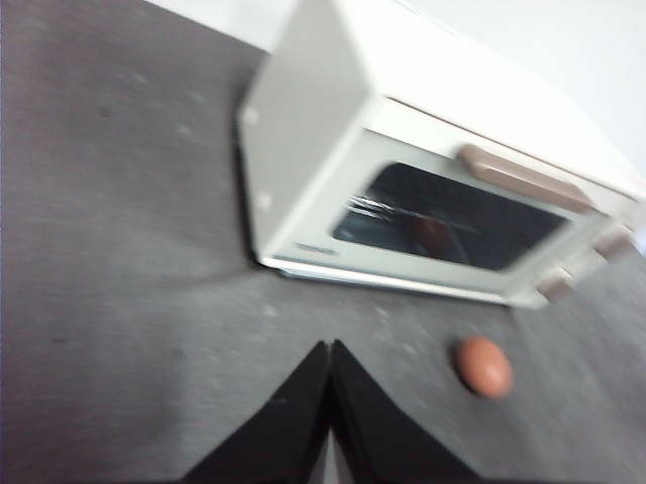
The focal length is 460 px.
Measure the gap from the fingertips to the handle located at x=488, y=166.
Approx. 222 mm
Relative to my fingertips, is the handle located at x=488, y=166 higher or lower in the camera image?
Higher
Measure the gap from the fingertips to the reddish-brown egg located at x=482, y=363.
Approx. 358 mm
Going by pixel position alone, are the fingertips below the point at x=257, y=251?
Yes
